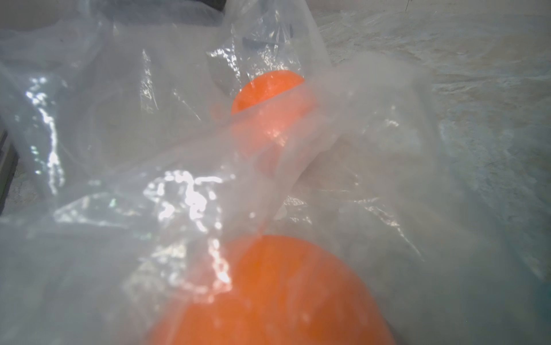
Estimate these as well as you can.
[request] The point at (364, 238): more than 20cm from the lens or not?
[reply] No.
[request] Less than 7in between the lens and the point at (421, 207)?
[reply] Yes.
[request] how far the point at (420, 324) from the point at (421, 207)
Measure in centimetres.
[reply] 6.7cm.
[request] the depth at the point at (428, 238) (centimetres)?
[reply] 11.9cm.
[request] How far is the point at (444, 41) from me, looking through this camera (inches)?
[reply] 11.2in.
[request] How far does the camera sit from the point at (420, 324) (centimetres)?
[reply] 9.5cm.
